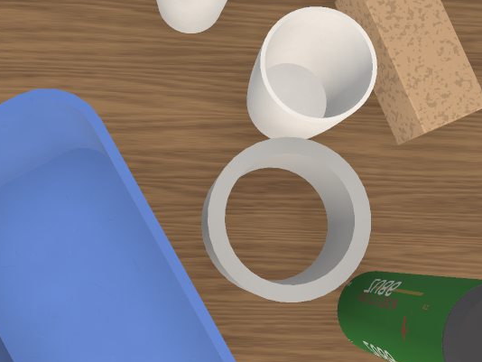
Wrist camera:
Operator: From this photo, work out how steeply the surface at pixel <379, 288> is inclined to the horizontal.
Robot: around 90 degrees
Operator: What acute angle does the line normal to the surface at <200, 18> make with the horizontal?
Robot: around 7 degrees
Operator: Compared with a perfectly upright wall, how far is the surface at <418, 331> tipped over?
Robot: around 0 degrees
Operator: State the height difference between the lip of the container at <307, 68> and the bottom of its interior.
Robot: around 0.067 meters
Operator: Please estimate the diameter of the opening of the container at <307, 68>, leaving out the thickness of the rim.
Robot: around 0.060 meters
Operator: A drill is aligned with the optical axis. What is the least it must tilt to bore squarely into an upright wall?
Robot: around 78 degrees
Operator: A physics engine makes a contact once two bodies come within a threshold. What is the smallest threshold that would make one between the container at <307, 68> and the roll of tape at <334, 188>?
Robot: around 0.004 meters
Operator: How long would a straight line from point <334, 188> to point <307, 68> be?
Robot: around 0.091 meters
